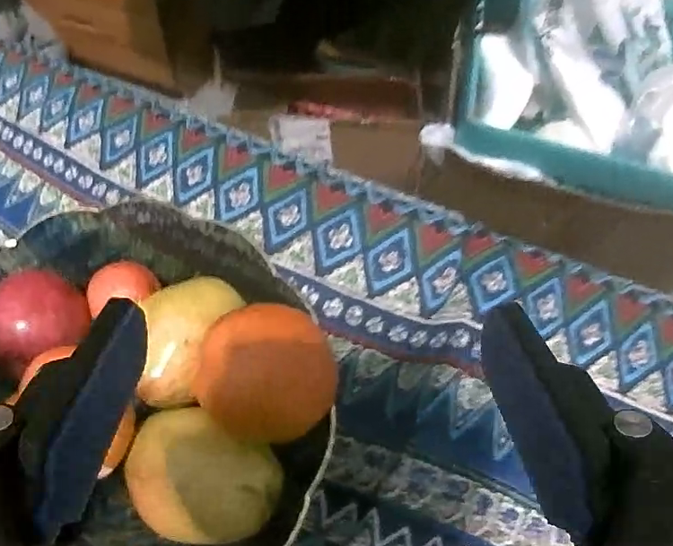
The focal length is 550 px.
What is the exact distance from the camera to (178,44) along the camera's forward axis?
2.579 feet

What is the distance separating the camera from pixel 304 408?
0.742 ft

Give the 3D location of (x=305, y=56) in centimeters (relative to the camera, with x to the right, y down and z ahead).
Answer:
(-4.5, -32.2, 78.2)

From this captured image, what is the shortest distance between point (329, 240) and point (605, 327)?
177 millimetres

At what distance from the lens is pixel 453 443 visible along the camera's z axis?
0.884 ft

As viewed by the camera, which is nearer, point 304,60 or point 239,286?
point 239,286

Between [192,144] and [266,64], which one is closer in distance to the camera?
[192,144]

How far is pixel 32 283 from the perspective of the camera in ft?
0.89

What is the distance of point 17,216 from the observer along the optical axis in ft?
1.18

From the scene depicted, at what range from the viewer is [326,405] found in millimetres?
233

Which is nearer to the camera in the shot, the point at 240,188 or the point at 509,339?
the point at 509,339

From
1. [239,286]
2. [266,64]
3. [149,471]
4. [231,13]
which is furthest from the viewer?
[266,64]

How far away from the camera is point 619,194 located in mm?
427

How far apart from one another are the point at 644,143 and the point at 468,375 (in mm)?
301

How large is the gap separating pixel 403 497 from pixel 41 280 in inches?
8.59

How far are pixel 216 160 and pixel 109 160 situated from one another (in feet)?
0.28

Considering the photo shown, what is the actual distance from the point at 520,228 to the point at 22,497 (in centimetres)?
49.2

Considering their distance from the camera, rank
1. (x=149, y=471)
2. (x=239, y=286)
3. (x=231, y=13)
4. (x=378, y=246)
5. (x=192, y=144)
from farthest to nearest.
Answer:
(x=231, y=13)
(x=192, y=144)
(x=378, y=246)
(x=239, y=286)
(x=149, y=471)

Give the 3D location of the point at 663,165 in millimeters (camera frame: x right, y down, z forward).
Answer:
(289, -81, 420)

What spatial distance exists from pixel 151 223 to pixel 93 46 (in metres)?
0.69

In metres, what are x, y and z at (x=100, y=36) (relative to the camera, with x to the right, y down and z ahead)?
(-0.396, -0.382, 0.799)

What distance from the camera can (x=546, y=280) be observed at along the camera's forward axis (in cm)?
30.8

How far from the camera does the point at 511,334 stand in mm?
102
